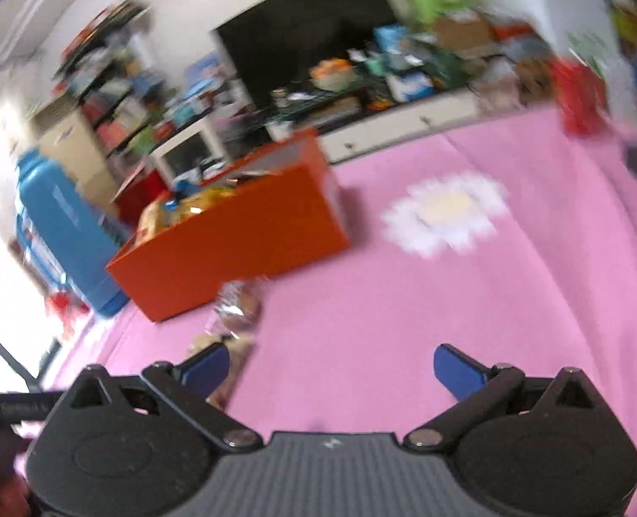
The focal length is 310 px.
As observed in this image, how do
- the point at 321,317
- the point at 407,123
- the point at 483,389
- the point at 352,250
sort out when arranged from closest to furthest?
the point at 483,389, the point at 321,317, the point at 352,250, the point at 407,123

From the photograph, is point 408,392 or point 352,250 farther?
point 352,250

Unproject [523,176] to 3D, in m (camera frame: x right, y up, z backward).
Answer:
(0.221, 0.092, -0.282)

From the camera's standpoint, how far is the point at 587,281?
0.154 metres

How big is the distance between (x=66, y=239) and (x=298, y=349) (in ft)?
1.635

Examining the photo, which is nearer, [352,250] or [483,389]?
[483,389]

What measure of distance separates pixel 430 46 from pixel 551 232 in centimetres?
174.3

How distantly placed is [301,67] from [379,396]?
1.807m

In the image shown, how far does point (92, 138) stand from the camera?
75.51 inches

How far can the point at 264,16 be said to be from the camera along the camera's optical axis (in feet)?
4.532

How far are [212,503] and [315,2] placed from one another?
192.1cm

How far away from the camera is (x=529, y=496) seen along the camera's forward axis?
30mm

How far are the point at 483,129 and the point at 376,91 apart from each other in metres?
1.233

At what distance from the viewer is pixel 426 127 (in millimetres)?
1400

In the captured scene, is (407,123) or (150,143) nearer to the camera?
(407,123)

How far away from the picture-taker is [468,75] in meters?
1.228

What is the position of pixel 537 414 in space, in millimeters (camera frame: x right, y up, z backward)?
(48, -34, -51)

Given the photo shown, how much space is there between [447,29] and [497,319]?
65.71 inches

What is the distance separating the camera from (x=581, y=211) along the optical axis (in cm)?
20.2

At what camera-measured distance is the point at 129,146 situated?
6.438 ft

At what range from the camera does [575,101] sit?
0.844 ft

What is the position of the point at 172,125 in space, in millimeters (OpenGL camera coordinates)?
(-902, 820, -1669)

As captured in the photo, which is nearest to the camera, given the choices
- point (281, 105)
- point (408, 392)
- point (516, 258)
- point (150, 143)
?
point (408, 392)
